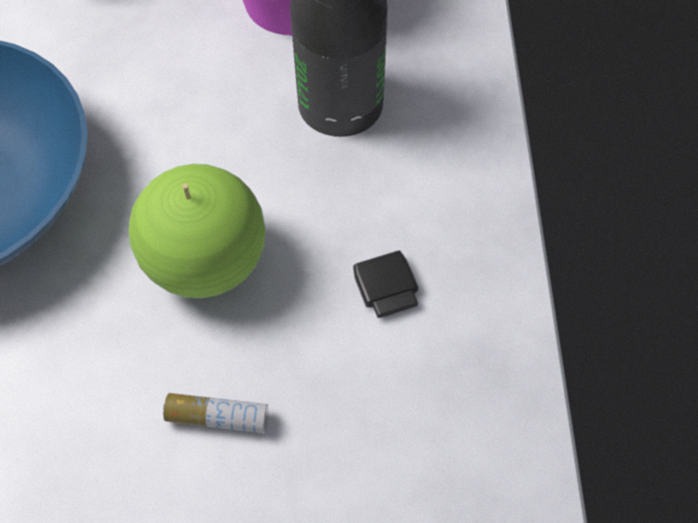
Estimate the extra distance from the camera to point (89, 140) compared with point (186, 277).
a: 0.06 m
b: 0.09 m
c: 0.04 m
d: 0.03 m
b
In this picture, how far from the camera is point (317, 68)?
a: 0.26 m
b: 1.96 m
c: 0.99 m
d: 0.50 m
d
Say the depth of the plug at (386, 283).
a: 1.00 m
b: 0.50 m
b
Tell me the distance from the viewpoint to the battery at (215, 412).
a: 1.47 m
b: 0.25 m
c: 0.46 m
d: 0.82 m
c
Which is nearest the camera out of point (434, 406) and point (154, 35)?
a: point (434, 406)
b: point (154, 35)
a
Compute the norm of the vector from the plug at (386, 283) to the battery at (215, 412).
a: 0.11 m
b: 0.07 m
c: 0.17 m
a
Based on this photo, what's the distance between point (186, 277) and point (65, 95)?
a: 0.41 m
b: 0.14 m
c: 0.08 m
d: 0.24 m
b
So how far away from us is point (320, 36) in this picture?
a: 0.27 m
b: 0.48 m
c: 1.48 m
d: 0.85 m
b
